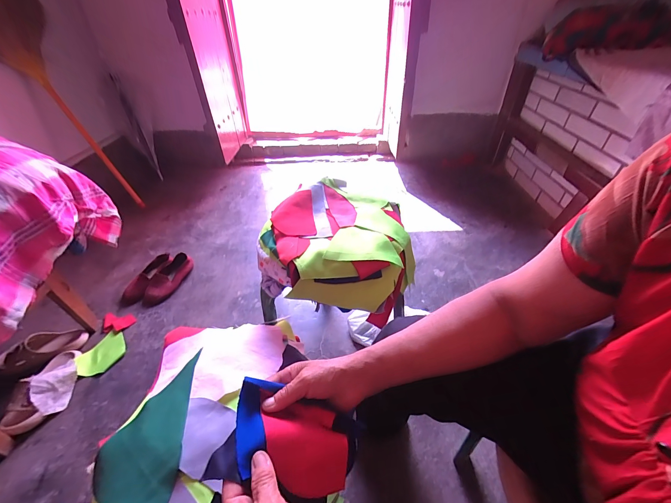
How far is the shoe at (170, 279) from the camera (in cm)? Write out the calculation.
Edge pixels: (186, 254), (145, 305)
True size across the view ≈ 23.5 cm
Size in pixels = sqrt((186 - 145)^2 + (305 - 254)^2) = 65 px
Focal length ≈ 300 px
Distance from the camera = focal length * true size / size in pixels = 300 * 23.5 / 65 = 108.5 cm
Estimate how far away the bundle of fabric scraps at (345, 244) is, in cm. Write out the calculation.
Edge pixels: (257, 256), (414, 256)
True size across the view ≈ 31.7 cm
Size in pixels = 414 - 257 = 157 px
Distance from the camera = focal length * true size / size in pixels = 300 * 31.7 / 157 = 60.6 cm
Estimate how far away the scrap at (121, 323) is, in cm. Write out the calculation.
Edge pixels: (103, 320), (136, 321)
True size across the view ≈ 10.5 cm
Size in pixels = sqrt((136 - 103)^2 + (321 - 320)^2) = 33 px
Distance from the camera = focal length * true size / size in pixels = 300 * 10.5 / 33 = 95.5 cm
